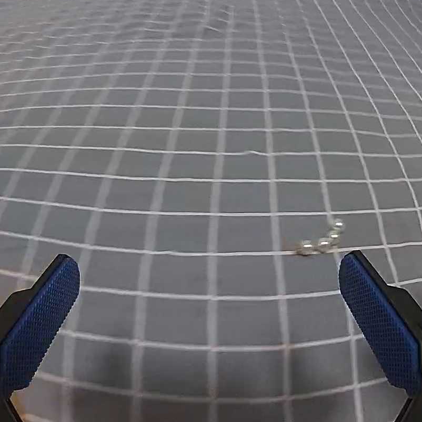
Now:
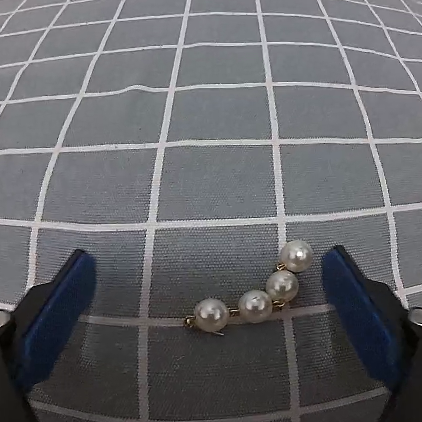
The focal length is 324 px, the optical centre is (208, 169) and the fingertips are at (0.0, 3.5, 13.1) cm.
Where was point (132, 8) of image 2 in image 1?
[234, 102]
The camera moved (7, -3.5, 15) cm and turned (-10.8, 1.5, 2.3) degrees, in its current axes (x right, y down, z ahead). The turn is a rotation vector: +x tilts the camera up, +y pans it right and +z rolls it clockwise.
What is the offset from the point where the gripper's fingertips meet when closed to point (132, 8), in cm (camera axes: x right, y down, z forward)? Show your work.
In image 1: (234, 102)
Lens distortion: too large to triangulate
Estimated depth ~ 20.7 cm
Right of the camera ~ -5.4 cm
Down from the camera ~ -11.5 cm
From the fingertips = (right, down, depth) - fingertips = (-5.4, -11.5, 20.7) - (0.0, 3.5, 13.1) = (-5.4, -15.0, 7.6) cm
Would the fingertips close on that exact spot? no
